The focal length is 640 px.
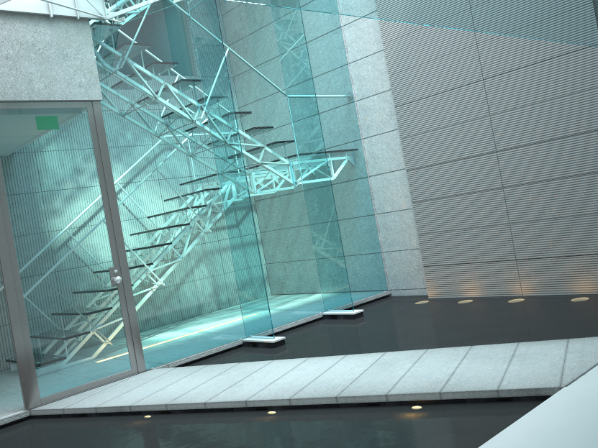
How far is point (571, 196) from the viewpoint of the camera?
4927 millimetres

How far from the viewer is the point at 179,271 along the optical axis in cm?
509

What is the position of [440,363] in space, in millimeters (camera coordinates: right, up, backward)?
(782, -769, -3528)

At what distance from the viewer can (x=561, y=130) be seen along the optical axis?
16.1ft

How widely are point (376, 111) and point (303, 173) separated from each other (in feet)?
3.65

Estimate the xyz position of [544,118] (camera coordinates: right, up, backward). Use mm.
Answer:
(1949, 840, -4989)

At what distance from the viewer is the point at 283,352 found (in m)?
4.85

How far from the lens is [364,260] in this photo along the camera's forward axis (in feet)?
21.3

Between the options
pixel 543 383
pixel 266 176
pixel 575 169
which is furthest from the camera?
pixel 266 176

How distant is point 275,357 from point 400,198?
2.39 m

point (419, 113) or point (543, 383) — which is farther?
point (419, 113)

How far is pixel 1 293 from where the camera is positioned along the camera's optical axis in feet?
19.9

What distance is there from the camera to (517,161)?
5219 millimetres

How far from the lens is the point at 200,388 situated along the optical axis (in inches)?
156

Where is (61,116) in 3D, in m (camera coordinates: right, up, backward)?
(-1.70, 0.77, -4.59)

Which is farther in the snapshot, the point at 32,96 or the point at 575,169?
the point at 575,169

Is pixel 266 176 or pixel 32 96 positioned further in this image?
pixel 266 176

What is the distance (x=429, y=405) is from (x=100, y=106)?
3.24 m

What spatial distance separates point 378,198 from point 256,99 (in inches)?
67.5

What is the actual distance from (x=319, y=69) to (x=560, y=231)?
9.23ft

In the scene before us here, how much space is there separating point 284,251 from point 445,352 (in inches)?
92.1

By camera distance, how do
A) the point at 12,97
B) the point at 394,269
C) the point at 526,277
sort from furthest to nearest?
the point at 394,269 > the point at 526,277 > the point at 12,97

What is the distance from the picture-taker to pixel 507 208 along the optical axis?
535 centimetres
